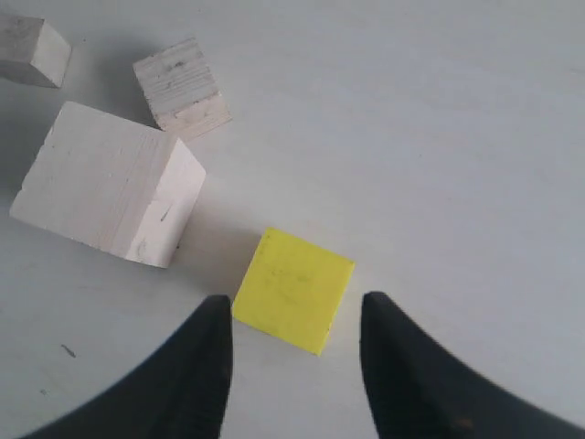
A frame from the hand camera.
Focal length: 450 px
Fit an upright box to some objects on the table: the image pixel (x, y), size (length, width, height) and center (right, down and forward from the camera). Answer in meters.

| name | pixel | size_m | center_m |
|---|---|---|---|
| white wooden block | [123, 188] | [0.081, 0.079, 0.081] | [-0.116, -0.019, 0.313] |

